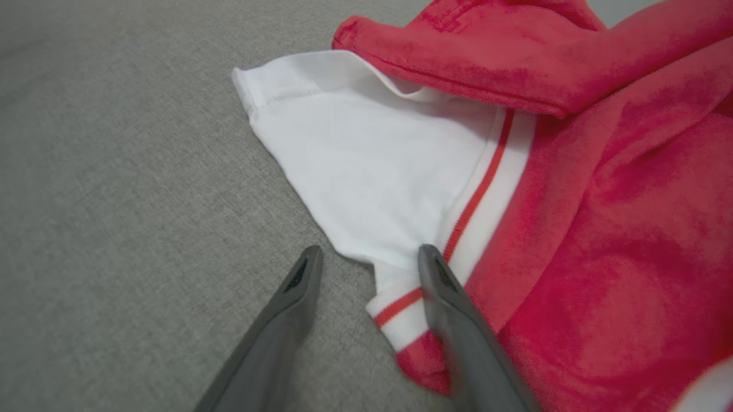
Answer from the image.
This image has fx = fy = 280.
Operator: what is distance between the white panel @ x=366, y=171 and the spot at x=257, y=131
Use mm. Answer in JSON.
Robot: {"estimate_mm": 50}
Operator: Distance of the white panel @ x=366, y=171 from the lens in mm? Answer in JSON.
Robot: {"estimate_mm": 113}
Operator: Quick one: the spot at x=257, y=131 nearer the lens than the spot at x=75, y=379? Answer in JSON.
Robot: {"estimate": false}
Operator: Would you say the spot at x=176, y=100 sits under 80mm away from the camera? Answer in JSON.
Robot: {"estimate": false}
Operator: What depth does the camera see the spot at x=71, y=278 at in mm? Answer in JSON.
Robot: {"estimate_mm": 86}
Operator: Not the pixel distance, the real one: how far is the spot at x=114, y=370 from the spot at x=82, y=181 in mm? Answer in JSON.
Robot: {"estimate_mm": 75}
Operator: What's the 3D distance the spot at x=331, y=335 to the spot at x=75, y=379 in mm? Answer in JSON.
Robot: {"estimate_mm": 70}
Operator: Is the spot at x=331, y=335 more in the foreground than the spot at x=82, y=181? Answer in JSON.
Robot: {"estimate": true}
